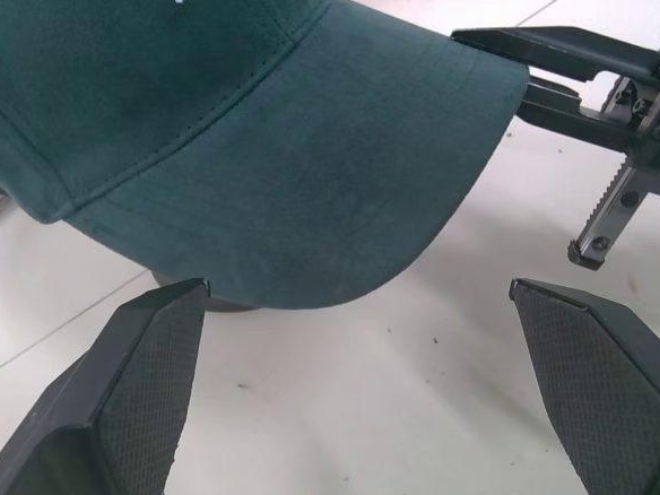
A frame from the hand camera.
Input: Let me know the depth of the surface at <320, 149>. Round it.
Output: 14 centimeters, roughly.
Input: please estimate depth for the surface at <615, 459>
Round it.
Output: Looks like 7 centimeters.
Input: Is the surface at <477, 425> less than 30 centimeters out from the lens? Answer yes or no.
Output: Yes
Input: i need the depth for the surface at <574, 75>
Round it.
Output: About 16 centimeters from the camera.
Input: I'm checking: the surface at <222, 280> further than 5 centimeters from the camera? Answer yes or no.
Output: Yes
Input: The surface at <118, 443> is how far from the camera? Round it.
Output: Depth: 6 centimeters.
